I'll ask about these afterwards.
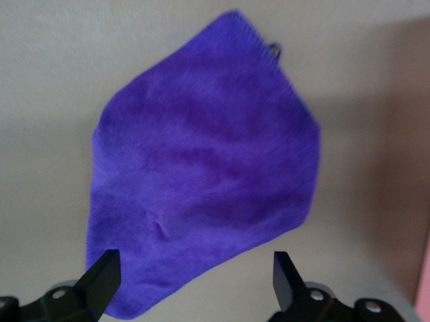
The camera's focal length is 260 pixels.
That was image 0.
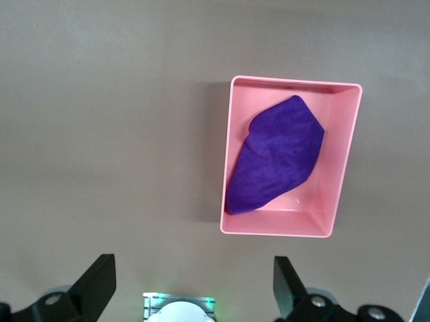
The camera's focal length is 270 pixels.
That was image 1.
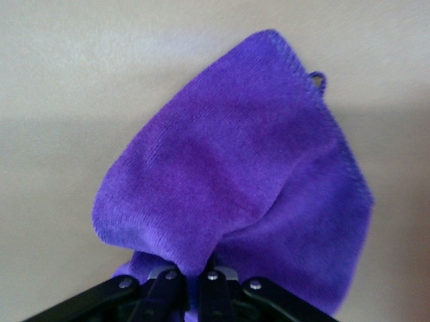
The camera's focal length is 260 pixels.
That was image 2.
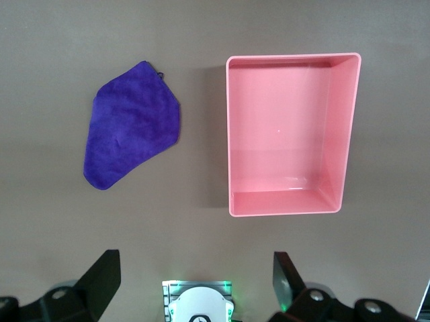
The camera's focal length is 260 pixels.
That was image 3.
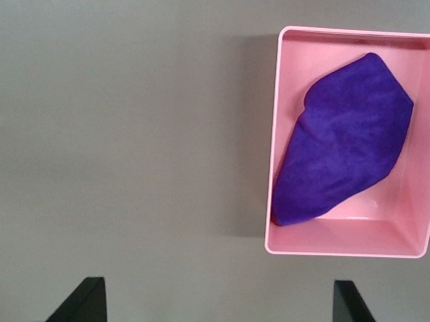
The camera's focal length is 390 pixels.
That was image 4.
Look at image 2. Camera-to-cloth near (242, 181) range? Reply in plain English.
The cloth near (242, 181) sits 14.3 centimeters from the camera.
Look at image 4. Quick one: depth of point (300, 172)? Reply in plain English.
Point (300, 172) appears at a camera distance of 61.2 centimeters.
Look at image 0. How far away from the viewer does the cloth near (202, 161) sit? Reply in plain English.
The cloth near (202, 161) has a depth from the camera of 21.8 centimeters.
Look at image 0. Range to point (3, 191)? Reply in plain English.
Point (3, 191) appears at a camera distance of 24.2 centimeters.
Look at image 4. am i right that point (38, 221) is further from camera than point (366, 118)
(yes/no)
yes
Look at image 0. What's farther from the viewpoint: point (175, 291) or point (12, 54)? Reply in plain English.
Between point (175, 291) and point (12, 54), the one lying at greater depth is point (175, 291).
